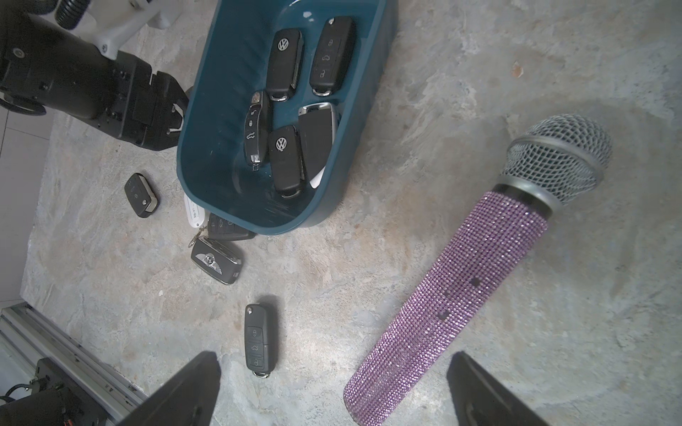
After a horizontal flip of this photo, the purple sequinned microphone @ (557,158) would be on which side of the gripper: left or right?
Left
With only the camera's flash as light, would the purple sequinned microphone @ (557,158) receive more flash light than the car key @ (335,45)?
Yes
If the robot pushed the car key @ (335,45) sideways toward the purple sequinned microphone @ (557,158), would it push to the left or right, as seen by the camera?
Right
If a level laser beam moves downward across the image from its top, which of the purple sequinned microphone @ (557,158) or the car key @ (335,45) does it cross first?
The car key
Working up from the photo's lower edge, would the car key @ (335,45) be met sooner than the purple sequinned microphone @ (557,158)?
No
